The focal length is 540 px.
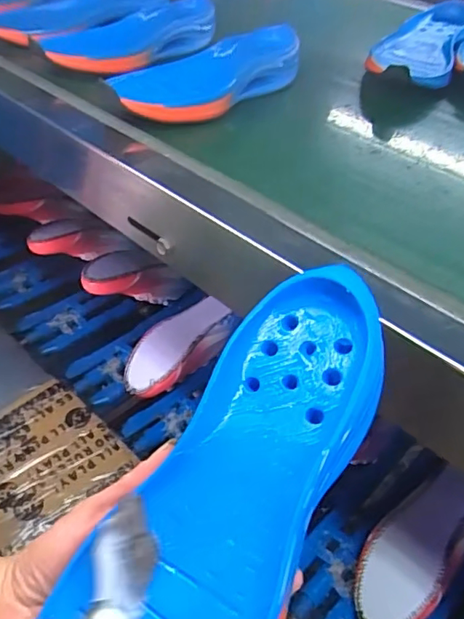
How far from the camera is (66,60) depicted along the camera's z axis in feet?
1.895

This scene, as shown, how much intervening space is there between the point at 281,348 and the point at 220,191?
190 mm

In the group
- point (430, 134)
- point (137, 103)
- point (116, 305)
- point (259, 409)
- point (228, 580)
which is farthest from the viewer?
point (116, 305)

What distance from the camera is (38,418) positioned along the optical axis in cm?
71.3

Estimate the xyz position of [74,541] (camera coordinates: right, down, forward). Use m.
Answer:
(-0.080, 0.118, 0.275)

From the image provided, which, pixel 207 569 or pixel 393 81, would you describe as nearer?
pixel 207 569

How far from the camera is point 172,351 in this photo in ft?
2.624

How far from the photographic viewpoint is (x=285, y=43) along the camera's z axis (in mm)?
612

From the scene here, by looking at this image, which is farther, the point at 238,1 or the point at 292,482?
the point at 238,1

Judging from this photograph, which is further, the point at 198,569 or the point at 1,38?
the point at 1,38

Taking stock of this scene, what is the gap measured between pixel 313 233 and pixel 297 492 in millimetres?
211

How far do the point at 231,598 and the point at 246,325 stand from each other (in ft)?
0.434

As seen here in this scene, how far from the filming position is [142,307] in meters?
0.923

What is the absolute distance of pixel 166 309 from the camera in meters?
0.908

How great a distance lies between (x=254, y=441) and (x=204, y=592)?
74 millimetres

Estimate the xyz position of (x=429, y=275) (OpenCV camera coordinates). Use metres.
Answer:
(0.137, -0.024, 0.382)

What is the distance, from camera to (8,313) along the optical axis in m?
0.906

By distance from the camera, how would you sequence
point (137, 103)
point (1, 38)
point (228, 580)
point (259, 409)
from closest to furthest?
point (228, 580), point (259, 409), point (137, 103), point (1, 38)

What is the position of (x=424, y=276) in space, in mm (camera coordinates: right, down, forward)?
(133, -23, 381)

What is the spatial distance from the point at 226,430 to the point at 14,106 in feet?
1.480

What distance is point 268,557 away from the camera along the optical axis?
25.4 cm

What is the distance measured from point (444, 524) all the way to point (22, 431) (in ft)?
1.702

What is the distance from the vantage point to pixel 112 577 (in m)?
0.245
